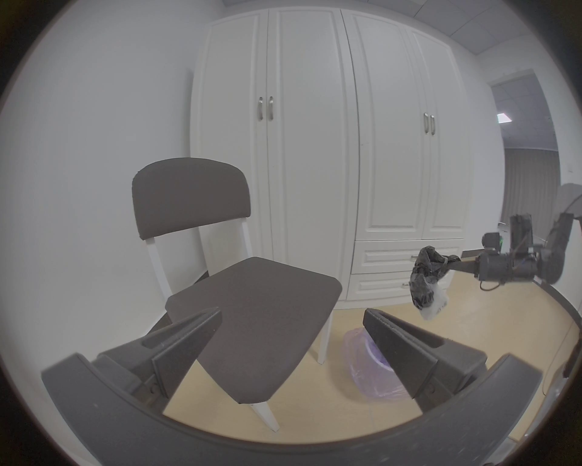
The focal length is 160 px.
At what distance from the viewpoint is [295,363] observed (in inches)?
8.58

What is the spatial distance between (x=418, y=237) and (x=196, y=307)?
0.988 meters

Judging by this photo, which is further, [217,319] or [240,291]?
[240,291]

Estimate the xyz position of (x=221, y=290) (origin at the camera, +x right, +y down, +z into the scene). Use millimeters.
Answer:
(-191, 155, 397)

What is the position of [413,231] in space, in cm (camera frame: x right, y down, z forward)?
(63.8, -1.4, 68.4)

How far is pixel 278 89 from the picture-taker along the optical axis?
53.6 cm

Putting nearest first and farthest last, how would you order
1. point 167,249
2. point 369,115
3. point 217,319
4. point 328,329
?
point 217,319
point 328,329
point 369,115
point 167,249

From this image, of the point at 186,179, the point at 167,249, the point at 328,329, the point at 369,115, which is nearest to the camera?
the point at 186,179

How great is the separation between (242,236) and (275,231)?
0.178 metres

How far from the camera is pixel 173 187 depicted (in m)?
0.350

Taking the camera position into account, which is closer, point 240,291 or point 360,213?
point 240,291

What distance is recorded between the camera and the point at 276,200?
0.693 metres

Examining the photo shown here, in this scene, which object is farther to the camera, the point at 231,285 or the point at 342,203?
the point at 342,203

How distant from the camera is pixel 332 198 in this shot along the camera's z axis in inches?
26.49

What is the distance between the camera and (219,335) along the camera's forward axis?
0.835ft

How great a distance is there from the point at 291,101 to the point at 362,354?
3.237ft

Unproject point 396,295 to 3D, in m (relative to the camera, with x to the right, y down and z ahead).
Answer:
(0.649, 0.376, 0.808)

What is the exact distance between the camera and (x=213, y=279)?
44.7cm

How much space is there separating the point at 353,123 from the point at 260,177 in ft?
1.559

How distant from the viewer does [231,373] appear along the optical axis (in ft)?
0.604

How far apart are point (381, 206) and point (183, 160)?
0.793 meters

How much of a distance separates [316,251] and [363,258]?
0.811ft

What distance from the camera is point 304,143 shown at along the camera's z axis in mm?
608
